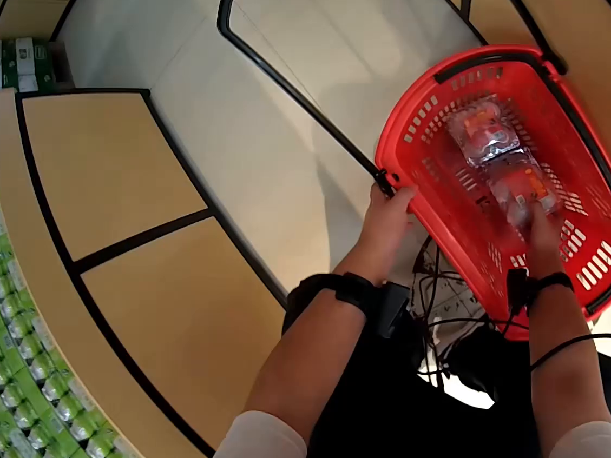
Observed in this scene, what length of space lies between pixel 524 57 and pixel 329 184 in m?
0.61

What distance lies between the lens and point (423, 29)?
0.70 meters

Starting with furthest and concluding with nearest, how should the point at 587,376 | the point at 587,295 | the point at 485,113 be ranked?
1. the point at 485,113
2. the point at 587,295
3. the point at 587,376

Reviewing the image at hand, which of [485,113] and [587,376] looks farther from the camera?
[485,113]

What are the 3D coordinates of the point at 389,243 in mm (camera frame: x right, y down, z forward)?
(108, 18, 421)

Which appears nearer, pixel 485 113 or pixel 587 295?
pixel 587 295

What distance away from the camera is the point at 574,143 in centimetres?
38.7

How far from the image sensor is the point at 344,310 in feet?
1.24

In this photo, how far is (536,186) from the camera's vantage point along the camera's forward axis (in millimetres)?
506

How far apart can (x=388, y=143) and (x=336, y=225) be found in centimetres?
45.9

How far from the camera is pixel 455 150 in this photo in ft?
2.41

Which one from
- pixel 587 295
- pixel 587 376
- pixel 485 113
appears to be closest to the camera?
pixel 587 376

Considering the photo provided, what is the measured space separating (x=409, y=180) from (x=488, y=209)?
1.251ft

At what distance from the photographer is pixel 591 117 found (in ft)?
1.07

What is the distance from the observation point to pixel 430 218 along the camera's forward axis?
48.6cm

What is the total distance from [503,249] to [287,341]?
58.2cm

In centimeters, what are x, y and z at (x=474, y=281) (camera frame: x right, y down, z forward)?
(25.9, 8.0, 46.2)

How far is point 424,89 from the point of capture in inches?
17.26

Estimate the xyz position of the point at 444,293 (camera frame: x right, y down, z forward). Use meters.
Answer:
(0.370, 0.173, 0.821)

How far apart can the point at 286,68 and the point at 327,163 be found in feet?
0.96

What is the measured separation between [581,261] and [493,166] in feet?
0.94

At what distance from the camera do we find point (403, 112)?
1.500 ft
